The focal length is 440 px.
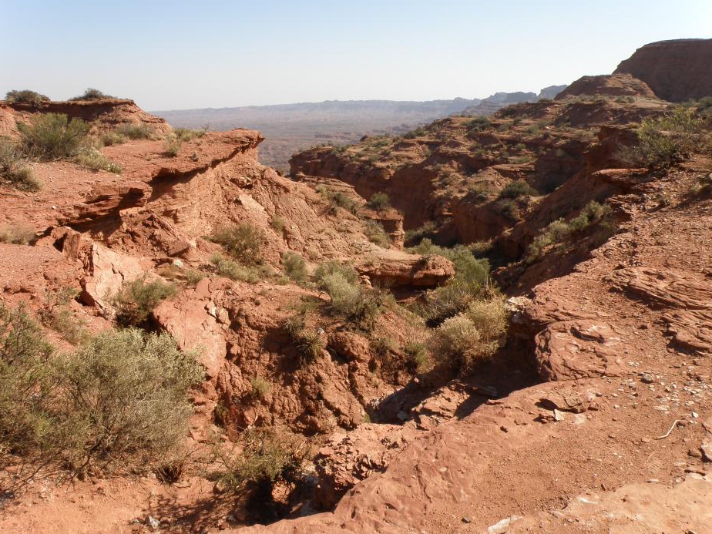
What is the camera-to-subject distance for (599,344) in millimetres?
5395

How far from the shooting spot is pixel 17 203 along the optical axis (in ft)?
25.2

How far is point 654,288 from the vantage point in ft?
20.6

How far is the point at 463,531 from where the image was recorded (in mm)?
3260

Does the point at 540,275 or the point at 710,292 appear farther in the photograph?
the point at 540,275

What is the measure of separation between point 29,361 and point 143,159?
7435 millimetres

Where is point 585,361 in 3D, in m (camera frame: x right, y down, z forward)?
(2.70, 1.12, 5.12)

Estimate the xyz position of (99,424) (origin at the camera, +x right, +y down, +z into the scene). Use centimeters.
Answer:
(-266, 163, 457)

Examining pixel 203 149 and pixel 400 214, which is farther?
pixel 400 214

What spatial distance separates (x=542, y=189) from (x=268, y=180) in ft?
64.2

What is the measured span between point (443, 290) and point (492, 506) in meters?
7.26

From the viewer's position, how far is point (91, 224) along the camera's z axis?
28.1 feet

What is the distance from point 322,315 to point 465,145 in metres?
31.7

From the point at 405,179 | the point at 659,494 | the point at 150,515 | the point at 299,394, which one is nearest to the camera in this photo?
the point at 659,494

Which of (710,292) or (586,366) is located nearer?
(586,366)

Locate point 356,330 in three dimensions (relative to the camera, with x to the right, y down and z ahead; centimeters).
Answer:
(1, 126, 874)

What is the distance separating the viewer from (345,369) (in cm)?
810

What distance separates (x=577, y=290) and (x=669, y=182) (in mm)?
7091

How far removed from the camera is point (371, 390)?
8.01 metres

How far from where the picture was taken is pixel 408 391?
7300 millimetres

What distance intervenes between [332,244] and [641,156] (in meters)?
10.1

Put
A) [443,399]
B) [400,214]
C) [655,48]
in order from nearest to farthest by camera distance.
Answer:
[443,399] < [400,214] < [655,48]

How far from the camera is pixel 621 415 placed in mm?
4244
